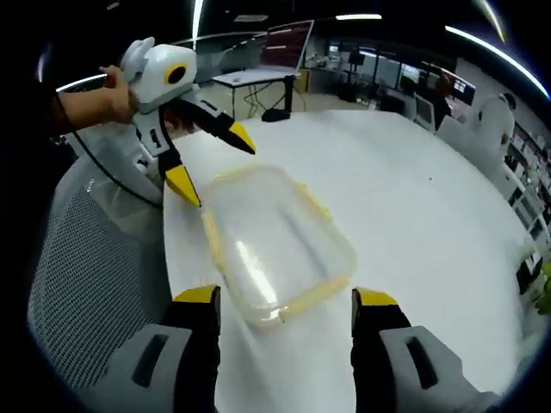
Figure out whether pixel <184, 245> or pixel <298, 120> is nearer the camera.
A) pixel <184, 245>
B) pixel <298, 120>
A
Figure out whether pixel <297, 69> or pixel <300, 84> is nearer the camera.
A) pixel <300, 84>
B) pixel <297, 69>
B
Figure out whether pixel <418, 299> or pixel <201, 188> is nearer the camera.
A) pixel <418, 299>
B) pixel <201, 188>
A
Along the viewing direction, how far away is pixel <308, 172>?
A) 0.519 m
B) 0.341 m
B
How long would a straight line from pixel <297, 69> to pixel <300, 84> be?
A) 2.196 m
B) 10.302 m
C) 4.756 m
C
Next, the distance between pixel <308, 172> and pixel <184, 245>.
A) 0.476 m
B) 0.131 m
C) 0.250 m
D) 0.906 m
C
